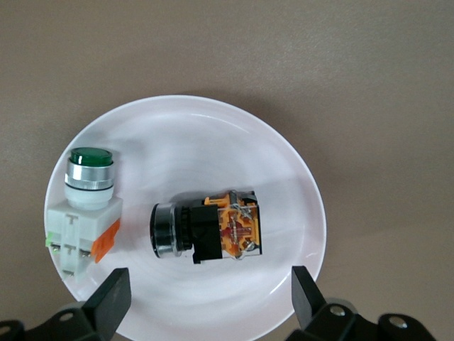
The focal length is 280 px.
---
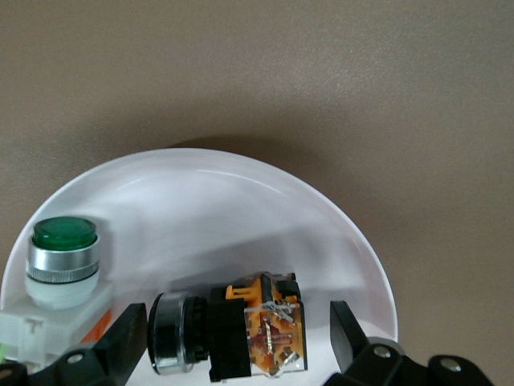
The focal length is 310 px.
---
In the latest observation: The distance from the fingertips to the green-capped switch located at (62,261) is 8.5 cm.
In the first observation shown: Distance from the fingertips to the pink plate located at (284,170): 7.8 cm.
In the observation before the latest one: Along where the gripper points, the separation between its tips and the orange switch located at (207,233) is 0.6 cm.
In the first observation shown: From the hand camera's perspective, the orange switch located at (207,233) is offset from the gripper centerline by 2.2 cm up.
